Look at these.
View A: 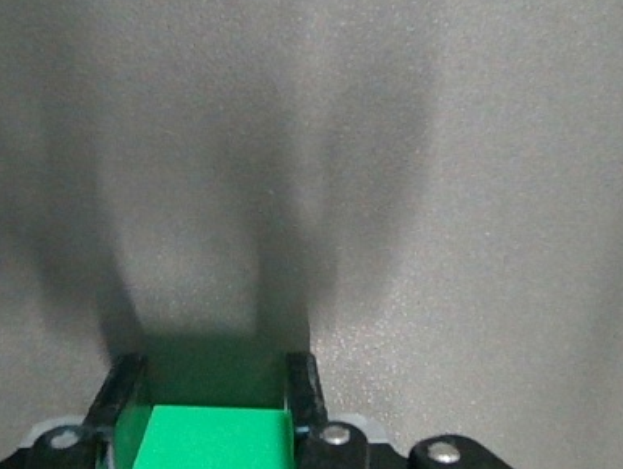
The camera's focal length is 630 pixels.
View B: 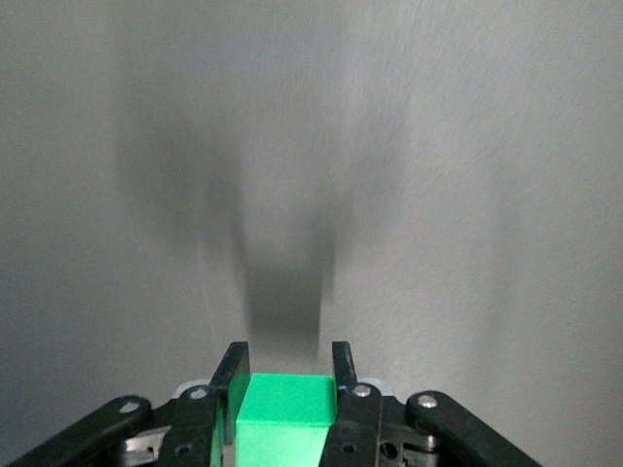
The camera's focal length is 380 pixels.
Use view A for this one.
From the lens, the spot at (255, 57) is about 139 mm away.
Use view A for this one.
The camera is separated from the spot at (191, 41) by 136 mm.
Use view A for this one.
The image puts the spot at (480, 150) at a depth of 151 mm.
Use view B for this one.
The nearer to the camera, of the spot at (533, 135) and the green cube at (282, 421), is the green cube at (282, 421).
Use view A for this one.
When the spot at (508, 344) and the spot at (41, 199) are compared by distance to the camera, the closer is the spot at (41, 199).
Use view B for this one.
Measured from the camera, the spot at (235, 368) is 138 mm away.
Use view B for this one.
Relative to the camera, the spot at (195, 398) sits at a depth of 115 mm.
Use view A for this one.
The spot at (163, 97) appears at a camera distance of 140 mm.
